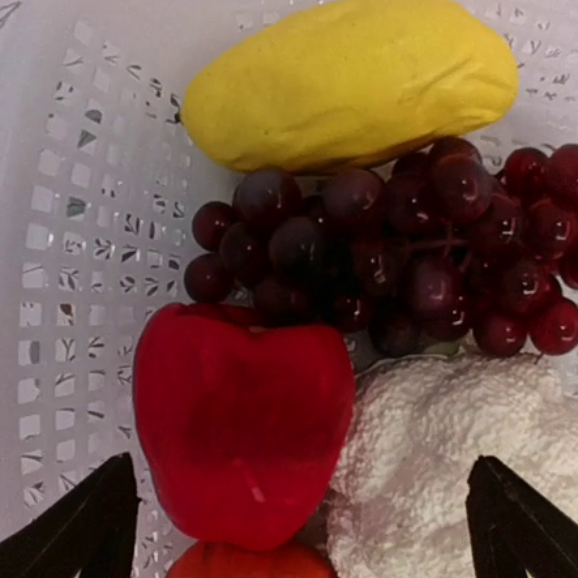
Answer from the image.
[request] Where is the glossy dark red grapes left-right relative to the gripper fingers, and how far, in mm?
[reply] 42 right
[request] To get my fingers lined up with the orange tomato, which way and how far do I move sideways, in mm?
[reply] 20 left
[request] The gripper tips — how far from the smooth yellow lemon, in mm?
[reply] 111
[request] the white slotted basket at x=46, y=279 less than 70 millimeters from the end effector fingertips
Write 1 for yes and 0 for no.
[reply] 0
[request] Give the depth of the shiny red pepper relative to the camera. [mm]
[reply] 117
[request] State the distance between the gripper fingertips and the bumpy white cauliflower. [mm]
[reply] 50
[request] If we only count the gripper's forward direction, how far is the orange tomato from the fingertips, in mm?
[reply] 13
